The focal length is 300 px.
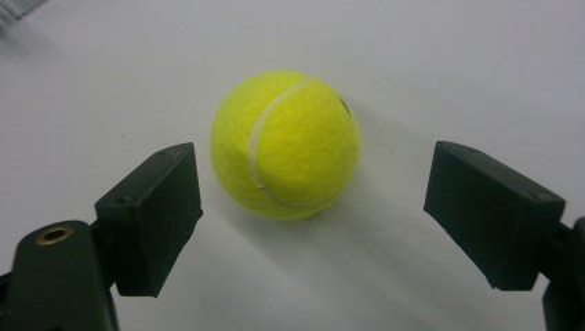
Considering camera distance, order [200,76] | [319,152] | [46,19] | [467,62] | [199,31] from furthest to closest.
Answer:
[46,19] > [199,31] > [200,76] > [467,62] > [319,152]

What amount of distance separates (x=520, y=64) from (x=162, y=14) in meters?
0.268

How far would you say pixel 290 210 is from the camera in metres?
0.122

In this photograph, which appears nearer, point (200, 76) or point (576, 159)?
point (576, 159)

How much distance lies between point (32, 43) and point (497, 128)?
385mm

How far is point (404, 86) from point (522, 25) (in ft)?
0.263

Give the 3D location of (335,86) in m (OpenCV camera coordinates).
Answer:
(0.027, -0.049, 0.186)

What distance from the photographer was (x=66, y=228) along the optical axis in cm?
6.7

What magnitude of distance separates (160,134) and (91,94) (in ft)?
0.273

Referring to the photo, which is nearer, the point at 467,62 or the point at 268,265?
the point at 268,265

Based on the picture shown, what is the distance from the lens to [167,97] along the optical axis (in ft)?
0.690

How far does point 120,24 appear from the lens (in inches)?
10.45

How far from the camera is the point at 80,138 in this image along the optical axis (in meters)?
0.210

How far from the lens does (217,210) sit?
16.3cm

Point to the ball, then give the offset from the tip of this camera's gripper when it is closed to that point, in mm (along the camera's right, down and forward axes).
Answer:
(286, 145), offset (-11, -13, -7)

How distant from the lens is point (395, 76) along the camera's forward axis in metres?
0.180

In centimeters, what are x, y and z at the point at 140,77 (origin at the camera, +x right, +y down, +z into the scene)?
(-11.5, -6.6, 22.6)

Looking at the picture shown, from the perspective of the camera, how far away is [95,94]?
228 mm
